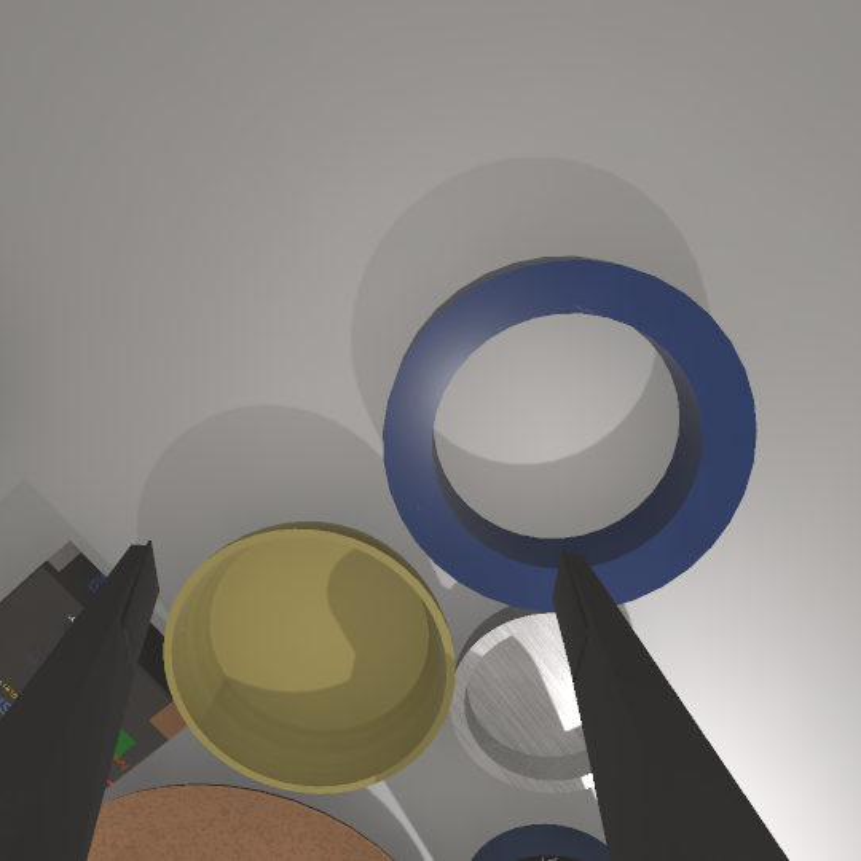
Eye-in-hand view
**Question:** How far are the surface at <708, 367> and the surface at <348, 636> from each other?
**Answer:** Roughly 14.2 centimetres

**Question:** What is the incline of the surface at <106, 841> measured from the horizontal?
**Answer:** Roughly 21 degrees

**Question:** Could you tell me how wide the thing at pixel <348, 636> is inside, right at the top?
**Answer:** Roughly 8.7 centimetres

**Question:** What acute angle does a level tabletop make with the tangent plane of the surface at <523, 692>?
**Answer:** Roughly 0 degrees

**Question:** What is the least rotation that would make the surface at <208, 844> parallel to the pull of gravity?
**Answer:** Roughly 90 degrees

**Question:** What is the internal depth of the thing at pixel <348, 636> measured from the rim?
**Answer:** Roughly 2.2 centimetres

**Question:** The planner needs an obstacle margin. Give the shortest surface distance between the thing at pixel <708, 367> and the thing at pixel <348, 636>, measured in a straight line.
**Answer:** Roughly 0.6 centimetres

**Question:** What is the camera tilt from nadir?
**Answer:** Roughly 15 degrees

